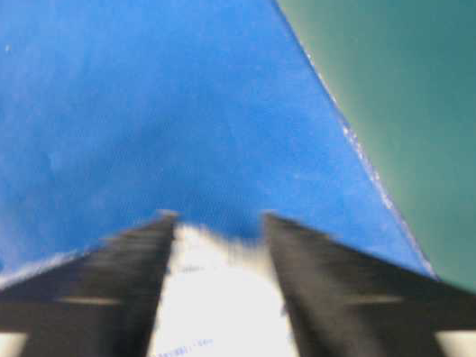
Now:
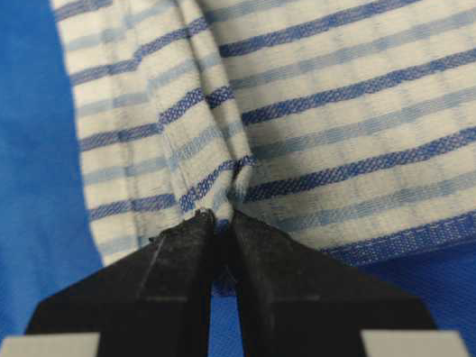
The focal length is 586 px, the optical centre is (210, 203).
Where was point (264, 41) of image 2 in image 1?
out of view
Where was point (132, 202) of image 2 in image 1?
out of view
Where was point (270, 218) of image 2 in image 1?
out of view
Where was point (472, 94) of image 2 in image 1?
out of view
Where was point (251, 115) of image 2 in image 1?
out of view
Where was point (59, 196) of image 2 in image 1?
out of view
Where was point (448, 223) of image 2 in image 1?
out of view
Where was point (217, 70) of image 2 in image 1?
out of view
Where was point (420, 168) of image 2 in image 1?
out of view
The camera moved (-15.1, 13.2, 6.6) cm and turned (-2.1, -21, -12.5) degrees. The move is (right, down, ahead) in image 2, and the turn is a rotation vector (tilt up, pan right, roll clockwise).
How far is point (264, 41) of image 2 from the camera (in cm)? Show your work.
Same point in image 1: out of view, so can't triangulate
Depth by eye ≈ 20.8 cm
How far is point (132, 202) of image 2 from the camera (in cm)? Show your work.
Same point in image 1: out of view, so can't triangulate
Depth by eye ≈ 20.0 cm
